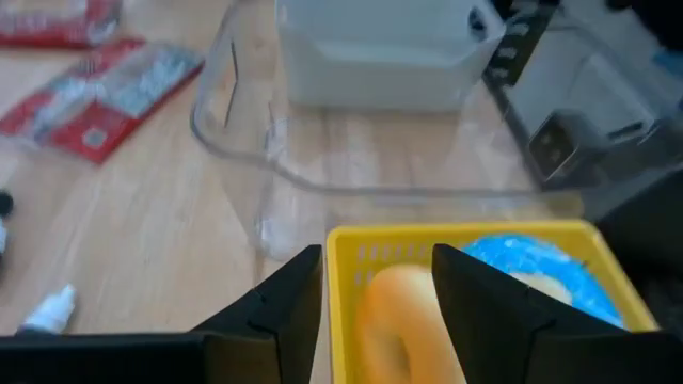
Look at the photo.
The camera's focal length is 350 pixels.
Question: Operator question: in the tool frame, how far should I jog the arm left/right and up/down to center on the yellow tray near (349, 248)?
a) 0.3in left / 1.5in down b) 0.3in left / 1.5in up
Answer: a

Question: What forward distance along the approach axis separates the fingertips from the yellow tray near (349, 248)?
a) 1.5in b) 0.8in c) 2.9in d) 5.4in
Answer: c

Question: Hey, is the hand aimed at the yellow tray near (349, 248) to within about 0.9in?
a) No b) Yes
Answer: a

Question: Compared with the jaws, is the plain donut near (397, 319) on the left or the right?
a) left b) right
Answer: b

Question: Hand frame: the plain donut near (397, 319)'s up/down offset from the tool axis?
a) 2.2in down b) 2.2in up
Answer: a

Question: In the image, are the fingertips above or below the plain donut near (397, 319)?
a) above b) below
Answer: a

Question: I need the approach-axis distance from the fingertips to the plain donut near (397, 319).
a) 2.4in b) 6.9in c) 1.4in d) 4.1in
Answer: c

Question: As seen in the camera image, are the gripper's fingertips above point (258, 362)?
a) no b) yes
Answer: b

